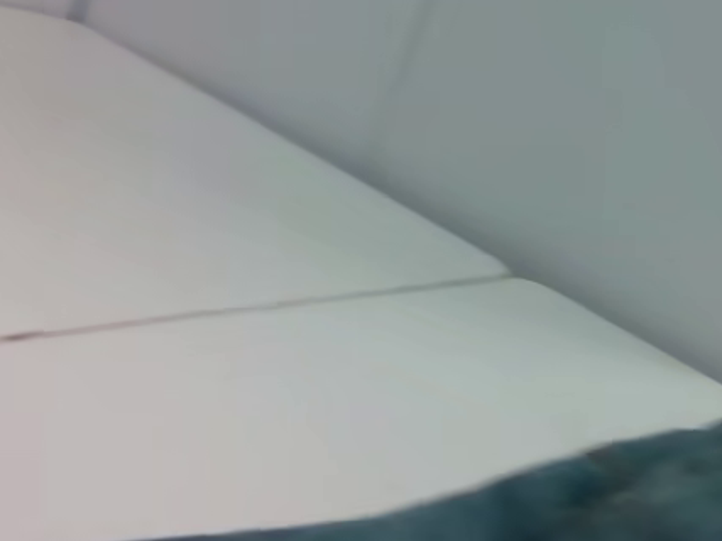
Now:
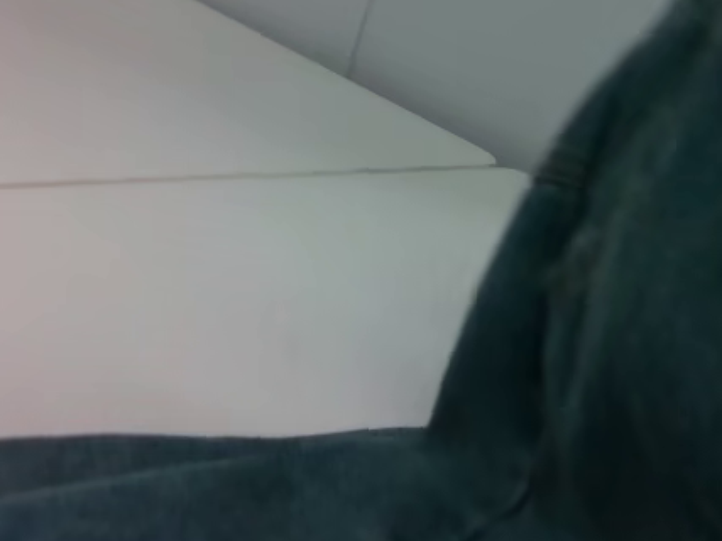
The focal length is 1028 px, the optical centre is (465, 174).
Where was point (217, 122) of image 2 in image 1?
[263, 240]
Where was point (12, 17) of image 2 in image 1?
[68, 131]
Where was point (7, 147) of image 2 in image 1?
[101, 281]
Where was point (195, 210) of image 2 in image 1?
[265, 340]
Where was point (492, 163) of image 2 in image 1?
[505, 273]
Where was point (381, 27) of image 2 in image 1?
[395, 136]
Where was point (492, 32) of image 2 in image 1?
[501, 148]
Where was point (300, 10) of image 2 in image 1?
[317, 115]
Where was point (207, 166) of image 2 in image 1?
[264, 290]
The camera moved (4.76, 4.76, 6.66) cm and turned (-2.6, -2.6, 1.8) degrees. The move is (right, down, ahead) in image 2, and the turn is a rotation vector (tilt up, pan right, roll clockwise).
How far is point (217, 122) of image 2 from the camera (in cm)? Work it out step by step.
In image 1: (263, 240)
Lens distortion: small
Corrected for the turn = (263, 240) rotated by (2.6, 2.6, -1.8) degrees = (313, 198)
Parallax in x = 313 - 217 = 96 px
Pixels from centre = 313 - 465 = -152 px
Depth = (focal length · move right - pixels from centre · move ahead) / parallax = (1028 · 4.76 - (-152) · 6.66) / 96 = (4893.28 - (-1012.32)) / 96 = 5905.6 / 96 = 61.5 cm
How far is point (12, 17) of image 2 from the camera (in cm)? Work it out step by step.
In image 1: (68, 131)
Lens distortion: small
Corrected for the turn = (68, 131) rotated by (2.6, 2.6, -1.8) degrees = (118, 97)
Parallax in x = 118 - 12 = 106 px
Pixels from centre = 118 - 465 = -347 px
Depth = (focal length · move right - pixels from centre · move ahead) / parallax = (1028 · 4.76 - (-347) · 6.66) / 106 = (4893.28 - (-2311.02)) / 106 = 7204.3 / 106 = 68.0 cm
